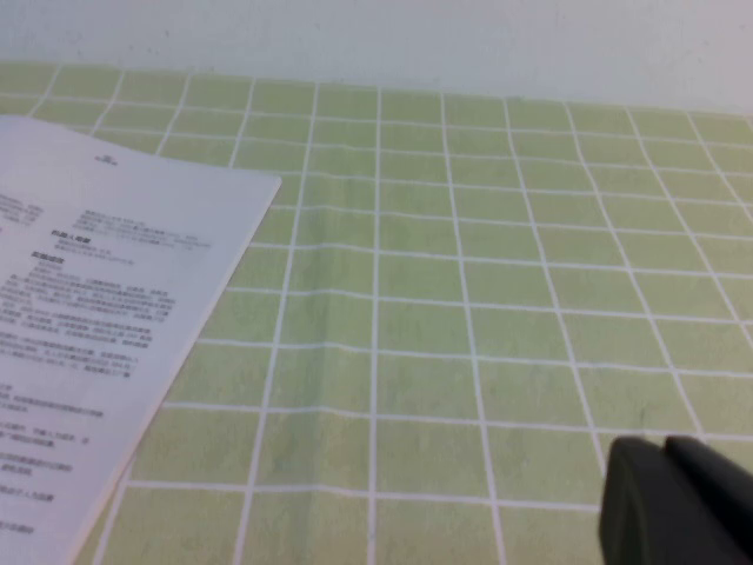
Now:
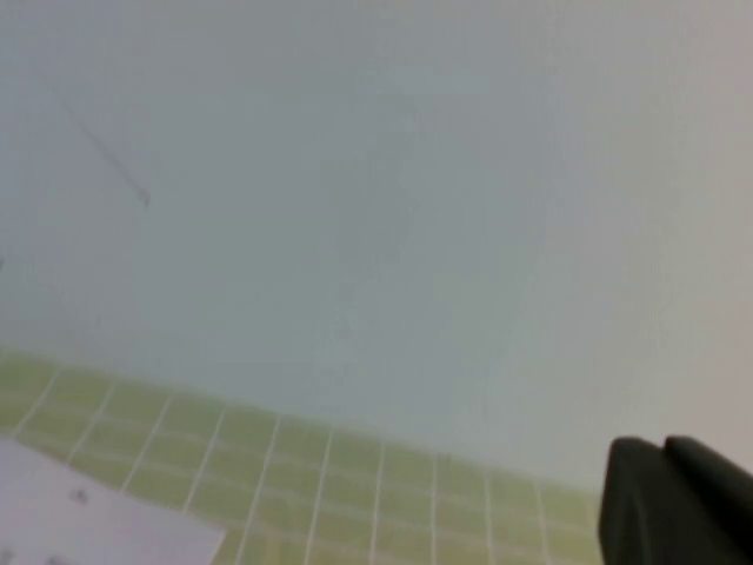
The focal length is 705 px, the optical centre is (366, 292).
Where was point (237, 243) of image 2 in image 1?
out of view
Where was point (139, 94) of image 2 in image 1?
out of view
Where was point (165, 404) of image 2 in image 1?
[186, 86]
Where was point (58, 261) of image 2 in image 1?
out of view
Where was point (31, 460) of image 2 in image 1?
[46, 140]
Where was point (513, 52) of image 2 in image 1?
out of view
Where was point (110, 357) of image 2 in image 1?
[112, 46]
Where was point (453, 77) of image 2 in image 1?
out of view
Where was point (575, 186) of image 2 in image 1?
out of view
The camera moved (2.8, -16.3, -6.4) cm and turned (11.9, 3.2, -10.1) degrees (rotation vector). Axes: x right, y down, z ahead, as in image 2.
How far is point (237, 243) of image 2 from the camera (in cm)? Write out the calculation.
In image 1: out of view, so can't triangulate
Estimated depth ≈ 55.6 cm
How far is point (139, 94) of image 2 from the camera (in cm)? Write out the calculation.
In image 1: out of view, so can't triangulate
Estimated depth ≈ 50.5 cm
